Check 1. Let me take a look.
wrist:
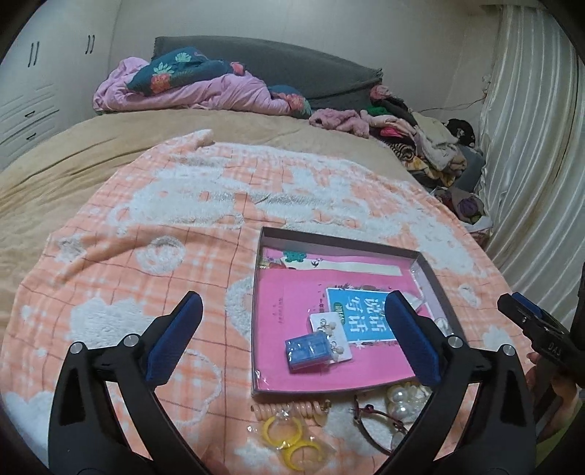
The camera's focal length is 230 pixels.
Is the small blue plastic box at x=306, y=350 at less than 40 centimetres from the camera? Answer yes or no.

yes

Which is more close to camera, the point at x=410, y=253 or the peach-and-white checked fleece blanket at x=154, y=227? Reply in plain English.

Looks like the peach-and-white checked fleece blanket at x=154, y=227.

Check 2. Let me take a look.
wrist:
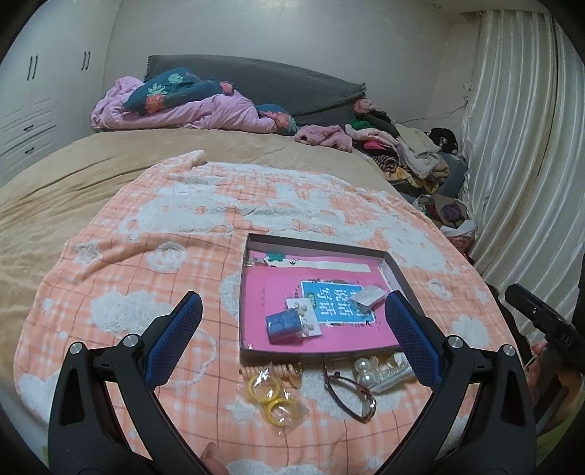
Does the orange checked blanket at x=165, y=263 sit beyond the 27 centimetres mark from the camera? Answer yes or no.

yes

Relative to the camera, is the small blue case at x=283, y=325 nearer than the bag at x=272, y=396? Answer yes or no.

no

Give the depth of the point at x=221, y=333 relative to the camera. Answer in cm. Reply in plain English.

Roughly 26.7 centimetres.

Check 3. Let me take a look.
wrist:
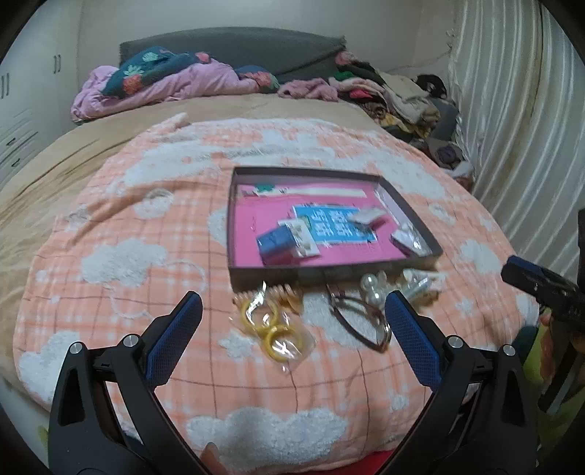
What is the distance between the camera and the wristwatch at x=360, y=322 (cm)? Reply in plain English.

23.9 centimetres, roughly.

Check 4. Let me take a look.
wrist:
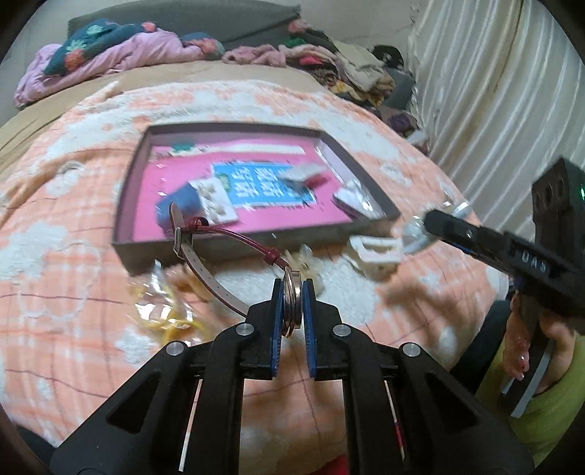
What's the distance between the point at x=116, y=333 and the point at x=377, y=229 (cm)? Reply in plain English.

They're about 28.3 centimetres apart.

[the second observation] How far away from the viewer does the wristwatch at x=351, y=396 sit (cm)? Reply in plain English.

I'd estimate 23.2 centimetres.

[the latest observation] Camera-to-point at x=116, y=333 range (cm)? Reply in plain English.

Depth: 12.3 centimetres.

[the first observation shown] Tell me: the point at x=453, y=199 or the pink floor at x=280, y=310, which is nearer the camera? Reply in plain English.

The pink floor at x=280, y=310 is closest.

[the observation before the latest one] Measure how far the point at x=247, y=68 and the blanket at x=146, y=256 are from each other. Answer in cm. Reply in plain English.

That's roughly 155.4 centimetres.

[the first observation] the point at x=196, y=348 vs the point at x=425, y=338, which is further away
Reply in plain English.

Farther: the point at x=196, y=348

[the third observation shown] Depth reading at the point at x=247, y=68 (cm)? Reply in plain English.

About 125.4 centimetres.

